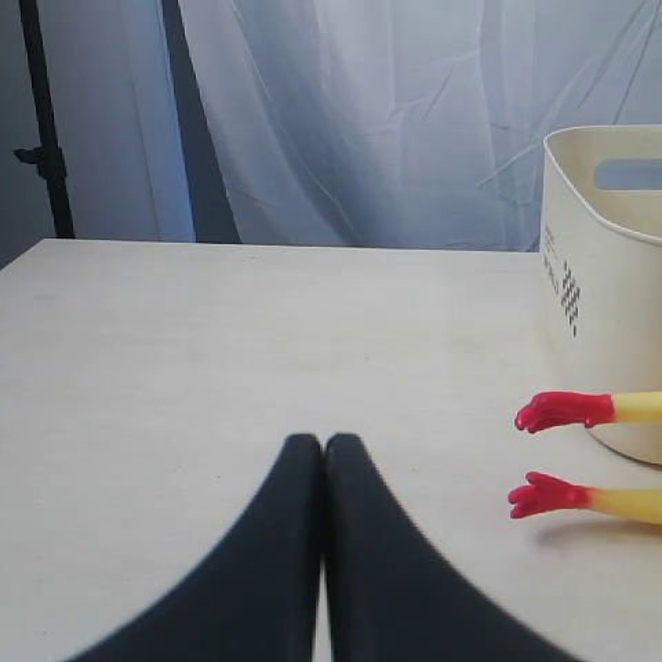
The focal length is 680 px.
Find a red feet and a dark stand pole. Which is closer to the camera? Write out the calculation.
Red feet: at (560, 410), depth ≈ 32.5 cm
Dark stand pole: at (44, 124), depth ≈ 78.9 cm
Depths: 32.5 < 78.9
Closer to the camera: red feet
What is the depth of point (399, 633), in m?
0.06
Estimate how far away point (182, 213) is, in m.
1.10
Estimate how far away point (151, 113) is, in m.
1.04
